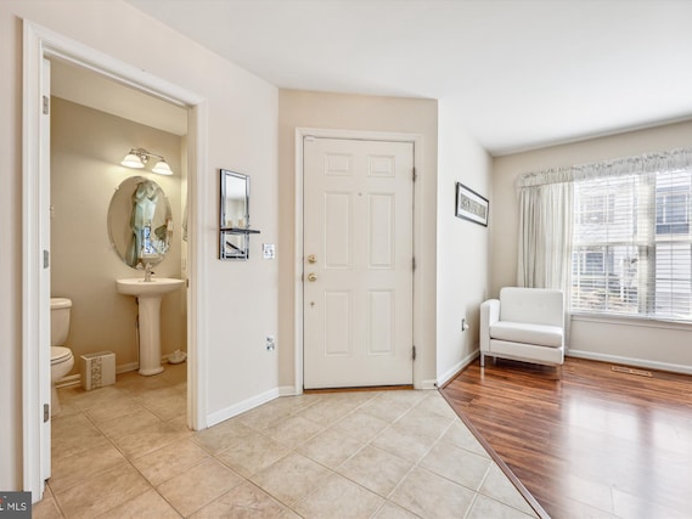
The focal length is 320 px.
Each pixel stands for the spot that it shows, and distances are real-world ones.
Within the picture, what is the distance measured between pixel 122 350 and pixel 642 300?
5.48 metres

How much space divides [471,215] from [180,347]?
363 centimetres

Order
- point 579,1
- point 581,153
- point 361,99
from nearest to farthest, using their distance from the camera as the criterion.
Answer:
point 579,1, point 361,99, point 581,153

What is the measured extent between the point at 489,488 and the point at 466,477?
115mm

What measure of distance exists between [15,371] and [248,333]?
1.27 m

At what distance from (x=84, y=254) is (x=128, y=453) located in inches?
78.8

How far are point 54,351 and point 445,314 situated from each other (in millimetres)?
3147

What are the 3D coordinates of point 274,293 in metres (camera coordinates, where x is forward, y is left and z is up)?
(2.63, 0.60, -0.28)

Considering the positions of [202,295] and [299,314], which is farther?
[299,314]

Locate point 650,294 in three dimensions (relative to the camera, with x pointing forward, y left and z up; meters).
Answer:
(3.53, -3.24, -0.38)

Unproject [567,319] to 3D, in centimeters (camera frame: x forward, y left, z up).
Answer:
(395, -266, -72)

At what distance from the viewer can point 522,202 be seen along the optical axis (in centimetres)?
424

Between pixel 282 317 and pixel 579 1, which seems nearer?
pixel 579 1

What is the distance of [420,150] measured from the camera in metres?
2.87

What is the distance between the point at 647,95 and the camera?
287cm

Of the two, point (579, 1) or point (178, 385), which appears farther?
point (178, 385)

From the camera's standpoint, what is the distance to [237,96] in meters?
2.35

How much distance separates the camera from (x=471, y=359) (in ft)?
12.3

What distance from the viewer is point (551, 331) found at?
3.26 metres

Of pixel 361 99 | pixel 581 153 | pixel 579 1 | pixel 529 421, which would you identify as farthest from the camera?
pixel 581 153

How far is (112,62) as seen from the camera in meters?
1.70

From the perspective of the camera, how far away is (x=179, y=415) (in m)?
2.28

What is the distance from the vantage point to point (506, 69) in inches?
96.3
